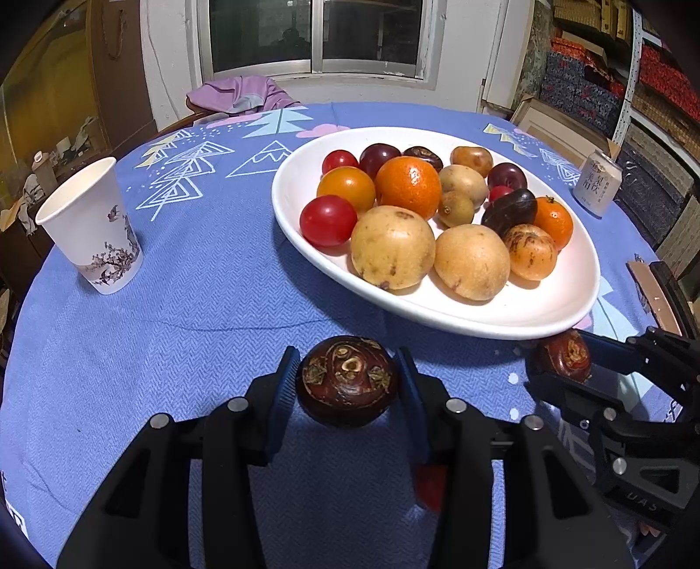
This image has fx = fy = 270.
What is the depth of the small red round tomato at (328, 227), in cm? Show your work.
Physical span ~ 2.8 cm
Endpoints: (327, 194), (329, 246)
Span in the image = sqrt((329 - 327)**2 + (246 - 194)**2) = 52 px
Depth = focal length * physical span / span in the image = 270 * 2.8 / 52 = 14.5 cm
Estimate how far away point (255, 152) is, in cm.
27.7
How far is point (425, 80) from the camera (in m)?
1.040
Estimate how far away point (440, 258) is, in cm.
13.7
